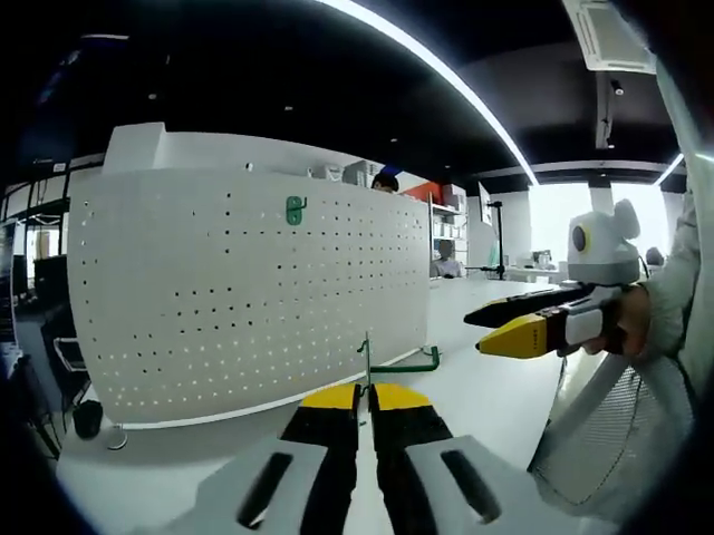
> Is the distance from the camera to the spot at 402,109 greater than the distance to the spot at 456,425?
yep
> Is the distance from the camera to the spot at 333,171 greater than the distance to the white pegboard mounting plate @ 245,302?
yep
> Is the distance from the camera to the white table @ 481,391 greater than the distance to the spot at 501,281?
nope
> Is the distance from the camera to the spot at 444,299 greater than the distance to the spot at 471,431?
yep
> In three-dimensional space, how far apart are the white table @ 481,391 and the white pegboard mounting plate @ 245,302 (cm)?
41.9 centimeters
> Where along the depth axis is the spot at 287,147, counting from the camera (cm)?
273.4 centimeters
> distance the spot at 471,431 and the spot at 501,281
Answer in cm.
185.5 centimeters
